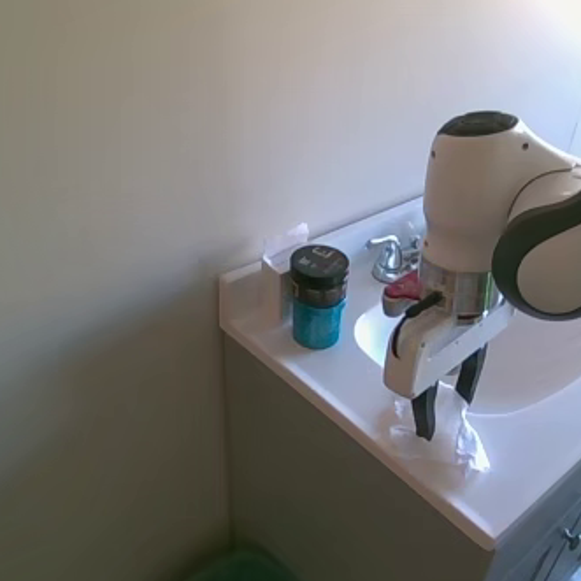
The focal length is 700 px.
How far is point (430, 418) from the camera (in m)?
0.763
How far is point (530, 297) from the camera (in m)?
0.553
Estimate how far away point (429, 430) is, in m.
0.775
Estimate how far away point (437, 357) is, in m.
0.698
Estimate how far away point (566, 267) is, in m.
0.531
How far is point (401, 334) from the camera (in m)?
0.652
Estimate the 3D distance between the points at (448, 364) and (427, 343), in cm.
6.3
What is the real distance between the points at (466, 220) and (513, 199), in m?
0.047
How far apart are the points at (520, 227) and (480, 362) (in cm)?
27.8
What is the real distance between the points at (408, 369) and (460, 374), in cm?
16.4
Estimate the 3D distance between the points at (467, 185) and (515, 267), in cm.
10.1
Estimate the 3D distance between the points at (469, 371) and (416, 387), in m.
0.136
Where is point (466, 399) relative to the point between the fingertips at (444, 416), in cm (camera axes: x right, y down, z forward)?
2.6, -2.0, 1.5
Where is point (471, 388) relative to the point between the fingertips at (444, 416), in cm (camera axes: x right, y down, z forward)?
3.1, -3.3, 0.1
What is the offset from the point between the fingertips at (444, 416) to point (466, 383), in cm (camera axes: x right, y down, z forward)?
2.5, -3.9, 0.2
